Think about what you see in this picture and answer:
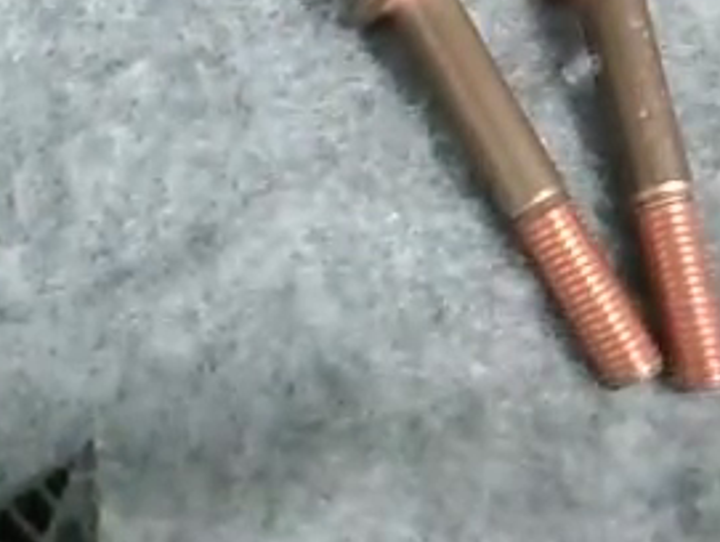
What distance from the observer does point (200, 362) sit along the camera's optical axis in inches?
6.65

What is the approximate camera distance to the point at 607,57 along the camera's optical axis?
7.69 inches

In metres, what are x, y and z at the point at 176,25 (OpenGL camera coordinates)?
(-0.029, 0.039, -0.186)

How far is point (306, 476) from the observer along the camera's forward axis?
167mm

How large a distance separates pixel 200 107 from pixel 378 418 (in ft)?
0.18

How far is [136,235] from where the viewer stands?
173 mm

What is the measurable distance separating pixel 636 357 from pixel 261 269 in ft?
0.18

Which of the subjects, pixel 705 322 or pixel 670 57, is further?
pixel 670 57

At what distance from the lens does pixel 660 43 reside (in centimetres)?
20.8

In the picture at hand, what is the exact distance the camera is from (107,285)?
0.555ft

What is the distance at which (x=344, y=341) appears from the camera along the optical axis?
6.91 inches

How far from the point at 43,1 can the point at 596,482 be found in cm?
10.9

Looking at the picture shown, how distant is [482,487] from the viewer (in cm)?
17.4

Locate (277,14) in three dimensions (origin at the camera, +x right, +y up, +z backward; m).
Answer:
(-0.013, 0.041, -0.192)

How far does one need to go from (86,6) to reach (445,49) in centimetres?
5.6

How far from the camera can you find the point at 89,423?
162 millimetres

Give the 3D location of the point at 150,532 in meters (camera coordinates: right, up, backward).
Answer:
(-0.028, -0.035, -0.159)

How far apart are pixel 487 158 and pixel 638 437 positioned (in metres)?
0.05

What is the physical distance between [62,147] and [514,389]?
0.07 metres

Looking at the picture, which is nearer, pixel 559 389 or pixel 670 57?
pixel 559 389
